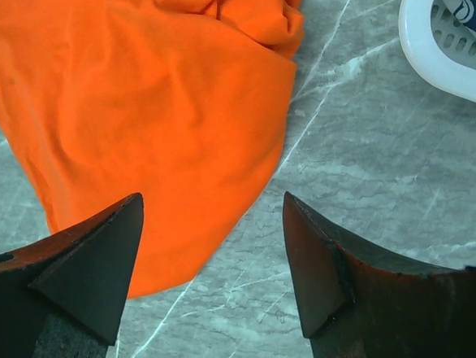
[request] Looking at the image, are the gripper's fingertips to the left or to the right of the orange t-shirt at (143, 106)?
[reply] right
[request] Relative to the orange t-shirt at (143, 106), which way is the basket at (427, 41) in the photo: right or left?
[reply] right
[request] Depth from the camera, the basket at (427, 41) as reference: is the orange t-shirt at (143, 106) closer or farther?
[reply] farther
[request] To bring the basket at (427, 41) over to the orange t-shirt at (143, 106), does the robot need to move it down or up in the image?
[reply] down
